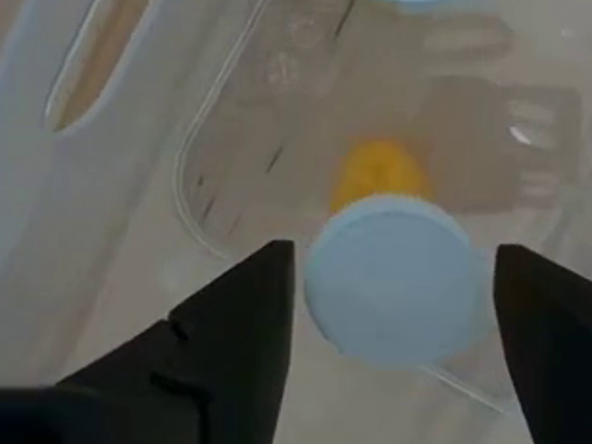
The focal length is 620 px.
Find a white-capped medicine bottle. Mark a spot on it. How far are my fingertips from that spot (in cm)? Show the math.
Where the fingertips would meet: pixel (408, 278), depth ≈ 11.0 cm
White-capped medicine bottle: pixel (394, 279), depth ≈ 8.8 cm
Ahead = object depth − fingertip depth = 8.8 − 11.0 = -2.2 cm
Right of the fingertips ≈ -0.4 cm
Down from the fingertips ≈ -0.3 cm
Distance = √(ahead² + right² + down²) = √((-2.2)² + (-0.4)² + (-0.3)²) = 2.3 cm
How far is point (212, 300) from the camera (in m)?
0.081
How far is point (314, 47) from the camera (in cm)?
14.5
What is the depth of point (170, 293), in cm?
15.9
